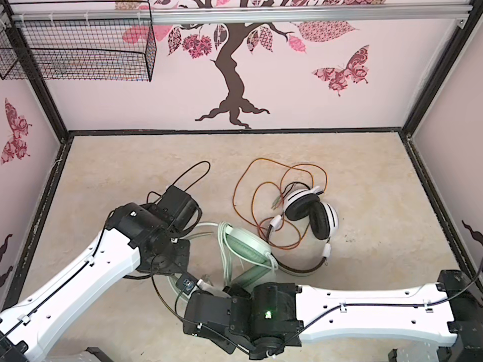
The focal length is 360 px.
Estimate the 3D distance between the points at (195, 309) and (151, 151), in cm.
74.7
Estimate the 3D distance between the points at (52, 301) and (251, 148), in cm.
85.2
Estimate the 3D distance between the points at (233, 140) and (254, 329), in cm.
79.9
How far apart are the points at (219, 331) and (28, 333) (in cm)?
24.4
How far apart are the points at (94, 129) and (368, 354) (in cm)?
104.9
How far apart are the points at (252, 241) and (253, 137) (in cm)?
56.7
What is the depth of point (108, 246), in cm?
50.5
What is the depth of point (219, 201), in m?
1.068
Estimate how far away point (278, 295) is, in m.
0.488
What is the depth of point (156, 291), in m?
0.498
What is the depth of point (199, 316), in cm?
49.7
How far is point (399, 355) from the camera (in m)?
0.650
